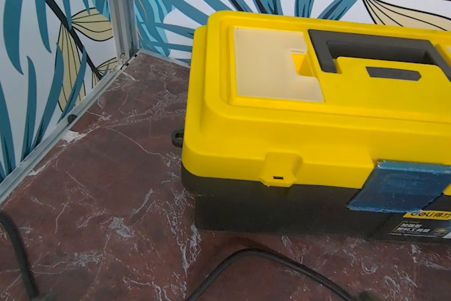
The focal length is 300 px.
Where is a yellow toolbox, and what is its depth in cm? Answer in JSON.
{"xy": [402, 134], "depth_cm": 20.8}
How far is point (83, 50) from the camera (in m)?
0.487
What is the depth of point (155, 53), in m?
0.559
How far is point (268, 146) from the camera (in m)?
0.217
